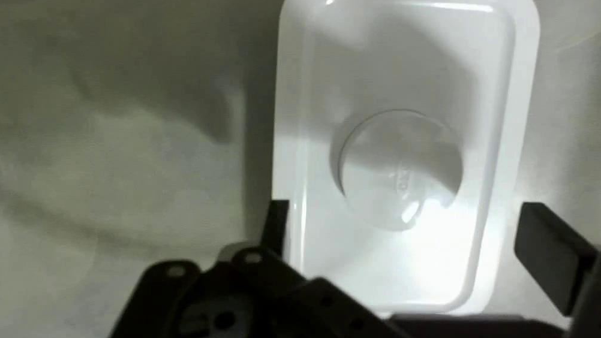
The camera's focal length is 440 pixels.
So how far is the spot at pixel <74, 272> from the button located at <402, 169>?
Roughly 17.7 centimeters
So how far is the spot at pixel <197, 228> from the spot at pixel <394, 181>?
Roughly 10.5 centimeters
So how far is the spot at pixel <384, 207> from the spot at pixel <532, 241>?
Roughly 6.5 centimeters
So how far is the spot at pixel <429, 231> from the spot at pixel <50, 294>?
Roughly 20.1 centimeters
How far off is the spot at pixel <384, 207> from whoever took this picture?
Roughly 19.6 centimeters
